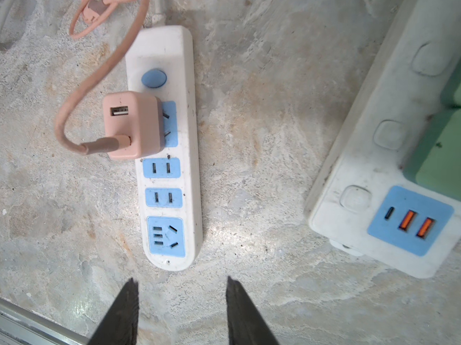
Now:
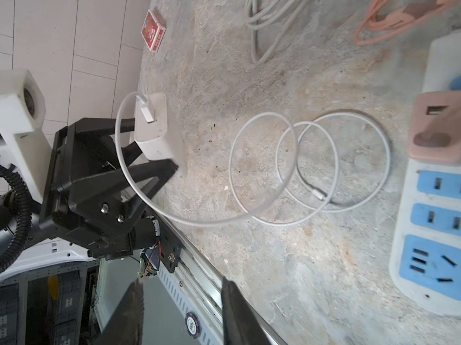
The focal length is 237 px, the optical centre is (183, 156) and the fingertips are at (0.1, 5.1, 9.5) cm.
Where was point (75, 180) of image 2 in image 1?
out of view
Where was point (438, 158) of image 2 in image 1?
[130, 155]
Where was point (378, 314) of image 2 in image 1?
[155, 284]
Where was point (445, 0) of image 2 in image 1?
[109, 1]
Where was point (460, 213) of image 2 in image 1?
[170, 189]
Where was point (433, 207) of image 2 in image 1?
[155, 188]
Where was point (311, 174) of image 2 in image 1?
[80, 176]
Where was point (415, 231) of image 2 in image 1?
[150, 212]
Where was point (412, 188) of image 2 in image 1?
[141, 176]
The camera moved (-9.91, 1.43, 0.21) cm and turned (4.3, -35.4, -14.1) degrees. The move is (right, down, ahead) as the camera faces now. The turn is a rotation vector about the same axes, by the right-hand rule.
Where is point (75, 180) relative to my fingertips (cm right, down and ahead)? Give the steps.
Match in image 1: out of view, so can't triangulate
Estimated depth ≈ 19.5 cm
Right of the camera ≈ -8.9 cm
Down from the camera ≈ 1.8 cm
Offset = (right, down, depth) - fingertips = (-8.9, 1.8, 19.5) - (0.1, 5.1, 9.5) = (-9.0, -3.3, 10.0) cm
Between the fingers? no
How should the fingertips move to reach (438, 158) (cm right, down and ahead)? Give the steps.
Match in image 1: (130, 155)
Lens distortion: small
Corrected for the turn = (130, 155) rotated by (-4.3, 35.4, 14.1) degrees = (281, 179)
Disparity in x = 281 - 438 = -157 px
Pixels from centre = 281 - 183 = 98 px
Depth = (focal length * move right - pixels from centre * move ahead) / disparity = (237 * (-9.91) - 98 * 0.21) / (-157) = (-2348.67 - 20.58) / (-157) = -2369.25 / (-157) = 15.1 cm
Right of the camera = (x - centre x) * depth / focal length = (438 - 183) * 15.1 / 237 = 16.2 cm
Down from the camera = (y - centre y) * depth / focal length = (158 - 156) * 15.1 / 237 = 0.1 cm
Offset = (right, down, depth) - fingertips = (16.2, 0.1, 15.1) - (0.1, 5.1, 9.5) = (16.1, -5.0, 5.6) cm
Between the fingers? no
